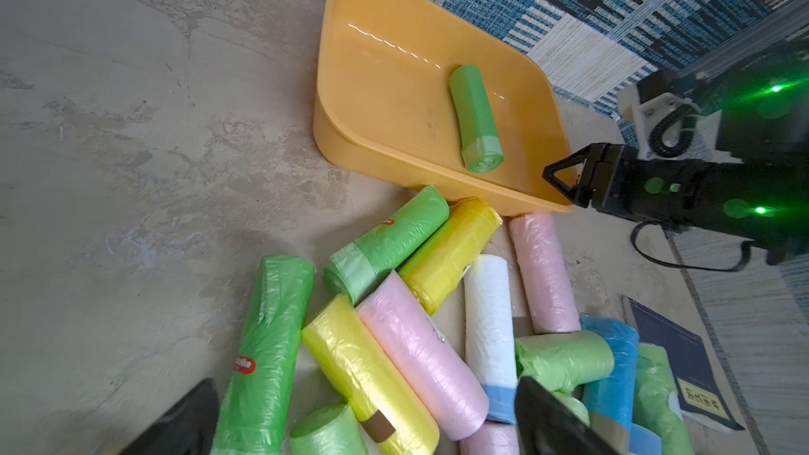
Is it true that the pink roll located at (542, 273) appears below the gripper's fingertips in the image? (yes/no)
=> no
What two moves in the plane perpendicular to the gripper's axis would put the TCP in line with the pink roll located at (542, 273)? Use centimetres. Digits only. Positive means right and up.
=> 20.3, -12.5
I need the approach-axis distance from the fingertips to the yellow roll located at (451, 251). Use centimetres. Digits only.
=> 18.3
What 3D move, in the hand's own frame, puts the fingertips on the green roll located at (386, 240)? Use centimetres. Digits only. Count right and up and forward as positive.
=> 1.5, -5.0, 16.9
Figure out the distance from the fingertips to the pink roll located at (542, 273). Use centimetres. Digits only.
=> 32.8
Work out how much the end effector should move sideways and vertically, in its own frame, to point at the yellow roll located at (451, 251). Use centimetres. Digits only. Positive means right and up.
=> 7.9, -7.0
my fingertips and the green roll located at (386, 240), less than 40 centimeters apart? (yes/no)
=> yes
